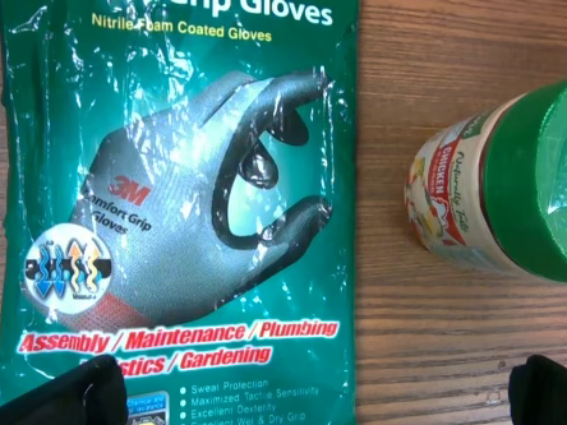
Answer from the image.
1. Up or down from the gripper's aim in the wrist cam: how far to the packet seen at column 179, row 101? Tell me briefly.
Go 0.048 m up.
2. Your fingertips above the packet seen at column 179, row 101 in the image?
No.
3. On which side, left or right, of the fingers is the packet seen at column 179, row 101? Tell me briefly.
I'd say left.
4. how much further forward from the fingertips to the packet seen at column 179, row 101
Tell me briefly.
0.090 m.
